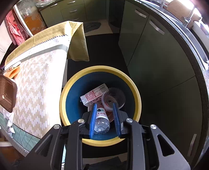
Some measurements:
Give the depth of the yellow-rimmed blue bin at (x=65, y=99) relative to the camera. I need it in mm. 215mm
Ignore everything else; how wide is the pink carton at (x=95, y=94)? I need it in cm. 4.8cm
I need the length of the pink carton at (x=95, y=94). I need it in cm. 11.0cm
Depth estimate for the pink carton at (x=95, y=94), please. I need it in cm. 30.2cm
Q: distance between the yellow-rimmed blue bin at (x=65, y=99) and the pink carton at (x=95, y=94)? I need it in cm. 11.7cm
